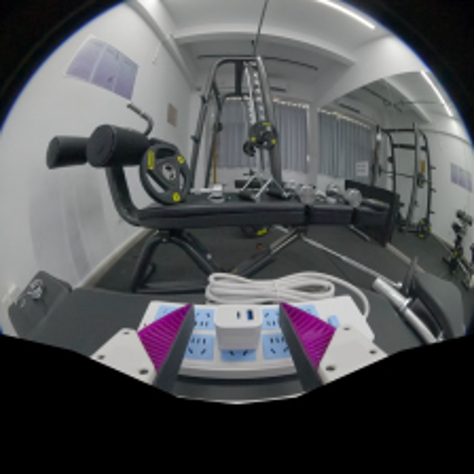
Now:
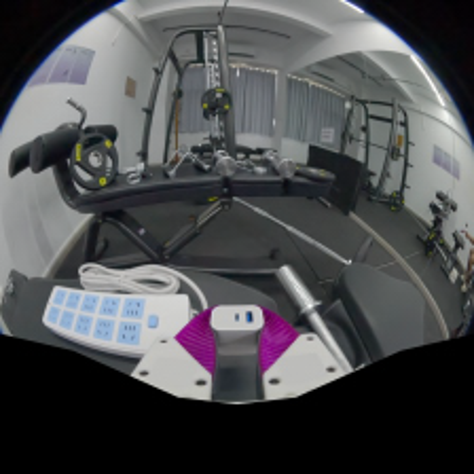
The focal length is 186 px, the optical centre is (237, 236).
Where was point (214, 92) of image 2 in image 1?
[261, 125]
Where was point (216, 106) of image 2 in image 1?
[264, 140]
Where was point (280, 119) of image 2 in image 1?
[313, 155]
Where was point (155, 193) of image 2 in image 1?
[242, 215]
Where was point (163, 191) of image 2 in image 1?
[251, 214]
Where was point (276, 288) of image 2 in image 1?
hidden
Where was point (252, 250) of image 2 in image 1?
hidden
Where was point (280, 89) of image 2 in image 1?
[312, 124]
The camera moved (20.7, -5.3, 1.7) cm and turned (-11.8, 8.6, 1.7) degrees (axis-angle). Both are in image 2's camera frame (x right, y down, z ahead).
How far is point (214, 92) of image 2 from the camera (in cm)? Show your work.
In image 1: (261, 125)
Lens distortion: too large to triangulate
Estimated depth: about 141.8 cm
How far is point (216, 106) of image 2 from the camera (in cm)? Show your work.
In image 1: (264, 140)
Lens distortion: too large to triangulate
Estimated depth: about 152.3 cm
